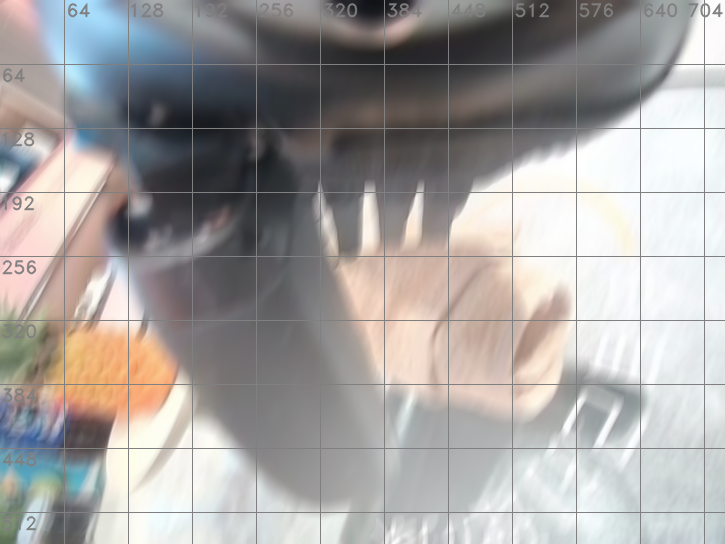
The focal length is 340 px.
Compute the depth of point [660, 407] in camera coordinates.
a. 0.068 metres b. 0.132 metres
b.
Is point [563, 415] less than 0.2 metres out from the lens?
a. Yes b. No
a.
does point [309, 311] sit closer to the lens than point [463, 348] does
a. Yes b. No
a.
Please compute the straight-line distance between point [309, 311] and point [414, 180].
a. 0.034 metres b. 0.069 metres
a.
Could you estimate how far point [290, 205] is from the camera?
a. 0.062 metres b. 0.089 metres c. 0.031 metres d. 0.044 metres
a.
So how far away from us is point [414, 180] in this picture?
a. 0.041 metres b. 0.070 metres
b.
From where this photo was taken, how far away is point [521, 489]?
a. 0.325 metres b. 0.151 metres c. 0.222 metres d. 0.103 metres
b.
